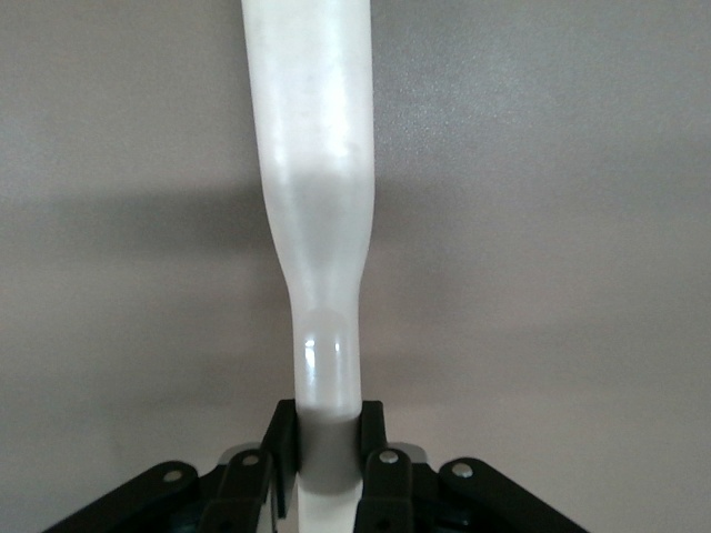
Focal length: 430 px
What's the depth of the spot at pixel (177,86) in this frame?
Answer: 17.3 cm
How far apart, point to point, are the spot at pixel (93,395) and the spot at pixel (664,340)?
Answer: 27.6 cm
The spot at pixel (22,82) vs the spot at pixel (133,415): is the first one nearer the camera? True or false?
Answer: true
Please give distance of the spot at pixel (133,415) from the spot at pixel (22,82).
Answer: 15.5 cm
